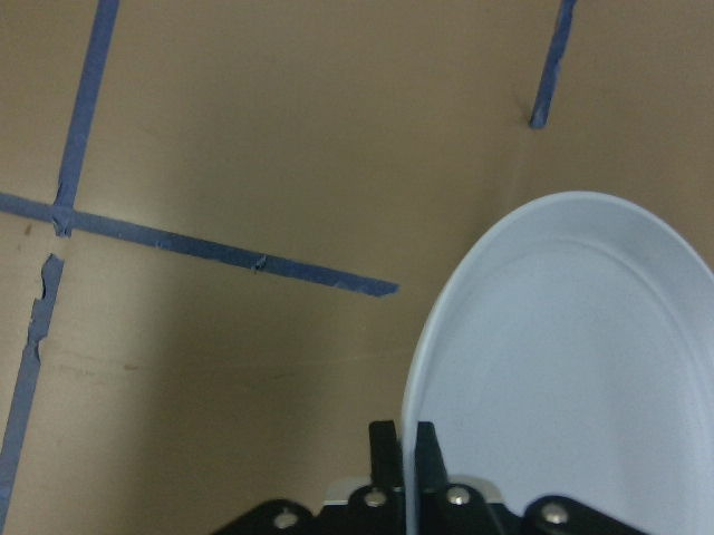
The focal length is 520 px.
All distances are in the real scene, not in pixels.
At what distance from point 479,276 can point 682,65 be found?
24.1cm

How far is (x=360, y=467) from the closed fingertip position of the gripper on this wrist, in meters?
0.154

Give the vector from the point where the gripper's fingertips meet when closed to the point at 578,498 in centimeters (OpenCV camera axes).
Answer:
(7.2, 3.2, 3.9)

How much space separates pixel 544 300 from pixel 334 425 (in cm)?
15.7

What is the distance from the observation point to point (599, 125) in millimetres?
306

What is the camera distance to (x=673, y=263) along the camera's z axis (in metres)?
0.203

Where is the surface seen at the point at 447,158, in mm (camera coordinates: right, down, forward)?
(49, -62, 295)

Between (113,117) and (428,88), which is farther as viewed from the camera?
(428,88)

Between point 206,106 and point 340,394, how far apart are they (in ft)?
0.575

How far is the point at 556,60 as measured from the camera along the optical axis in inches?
11.80

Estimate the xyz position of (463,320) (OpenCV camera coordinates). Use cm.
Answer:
(3.5, 1.8, 17.6)

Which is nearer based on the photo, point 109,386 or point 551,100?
point 109,386

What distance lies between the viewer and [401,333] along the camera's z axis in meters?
0.299

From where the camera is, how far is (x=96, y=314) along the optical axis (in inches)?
10.89

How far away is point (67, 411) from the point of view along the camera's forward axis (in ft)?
0.915

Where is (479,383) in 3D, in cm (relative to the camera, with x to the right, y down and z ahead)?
(4.1, 4.1, 18.2)

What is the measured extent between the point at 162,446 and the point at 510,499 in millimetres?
196

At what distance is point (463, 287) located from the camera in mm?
169

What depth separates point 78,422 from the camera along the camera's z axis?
28.0 cm

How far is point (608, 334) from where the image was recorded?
204 mm

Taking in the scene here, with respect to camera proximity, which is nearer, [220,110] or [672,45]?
[220,110]

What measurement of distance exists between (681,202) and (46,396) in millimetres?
385

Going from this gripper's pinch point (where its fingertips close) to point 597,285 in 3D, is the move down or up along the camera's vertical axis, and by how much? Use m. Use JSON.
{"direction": "up", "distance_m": 0.051}

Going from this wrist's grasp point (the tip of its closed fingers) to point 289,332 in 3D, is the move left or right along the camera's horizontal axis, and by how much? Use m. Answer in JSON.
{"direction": "left", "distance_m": 0.053}

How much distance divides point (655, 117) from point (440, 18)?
0.144 m
